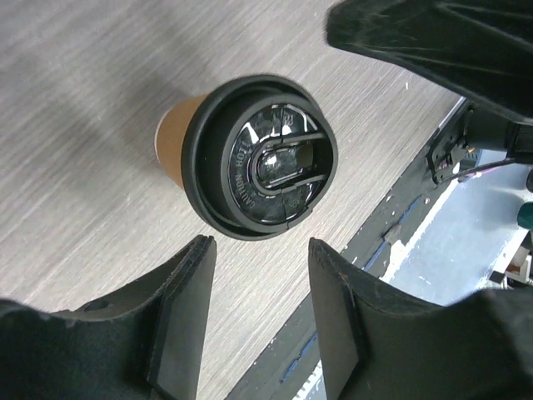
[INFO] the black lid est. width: 8 cm.
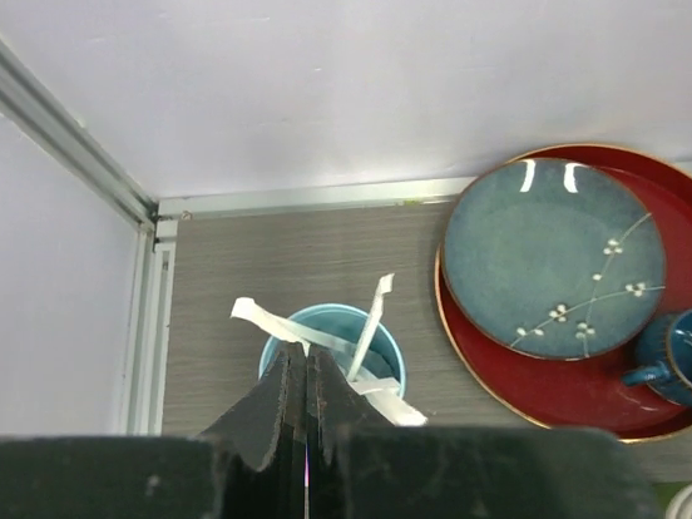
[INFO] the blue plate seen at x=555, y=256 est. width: 21 cm.
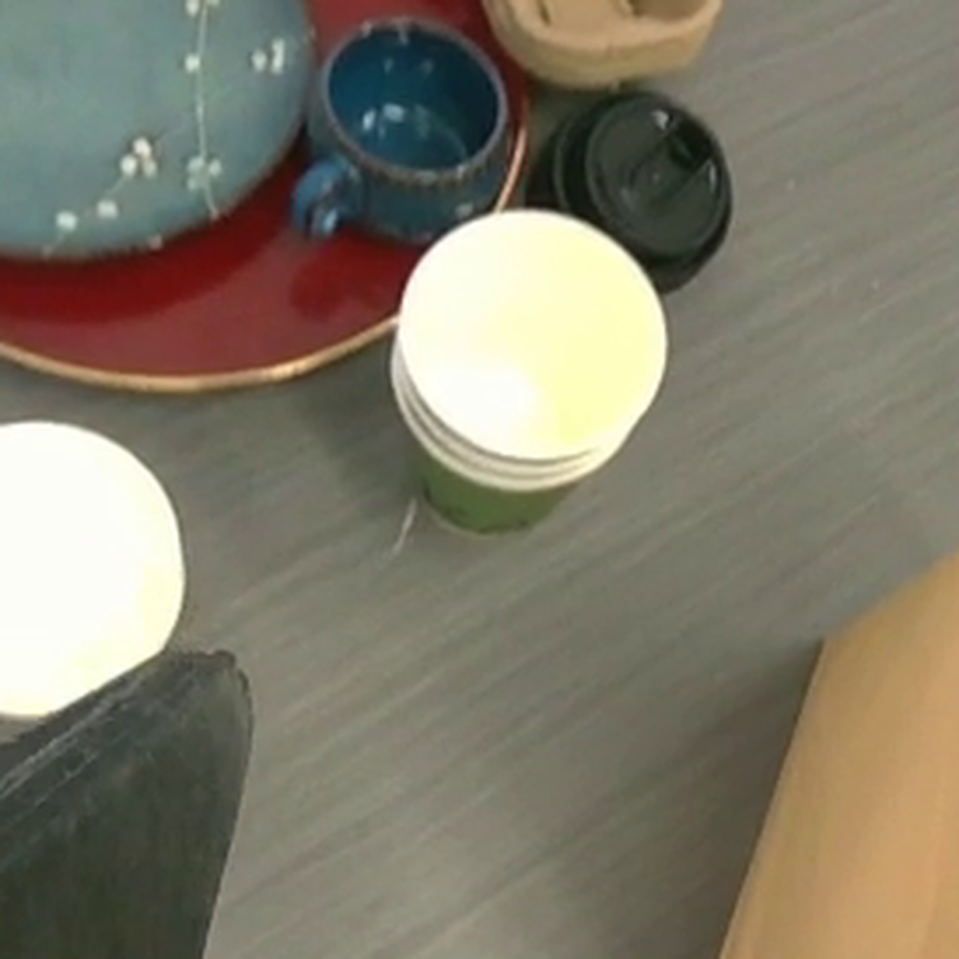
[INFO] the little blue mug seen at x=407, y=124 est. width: 8 cm.
